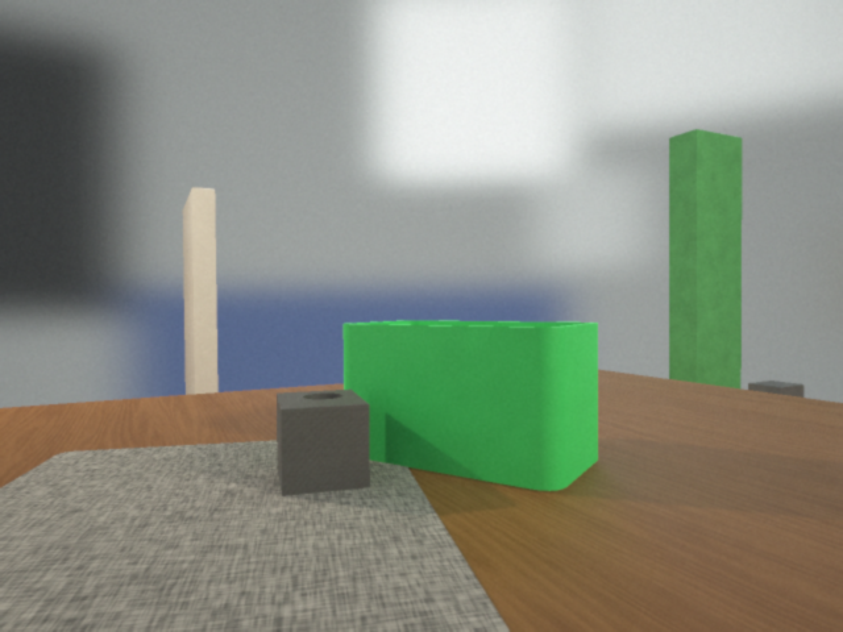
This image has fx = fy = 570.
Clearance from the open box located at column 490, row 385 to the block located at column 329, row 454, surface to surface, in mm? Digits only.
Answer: 8
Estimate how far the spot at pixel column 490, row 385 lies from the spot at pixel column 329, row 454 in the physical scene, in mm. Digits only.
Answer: 118
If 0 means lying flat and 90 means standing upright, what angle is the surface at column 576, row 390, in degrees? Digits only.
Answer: 90
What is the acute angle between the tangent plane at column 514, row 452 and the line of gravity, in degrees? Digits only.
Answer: 0
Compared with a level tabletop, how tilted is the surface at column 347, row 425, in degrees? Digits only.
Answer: 90
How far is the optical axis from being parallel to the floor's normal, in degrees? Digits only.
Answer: 89
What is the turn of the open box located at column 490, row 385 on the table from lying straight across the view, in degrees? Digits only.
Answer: 32
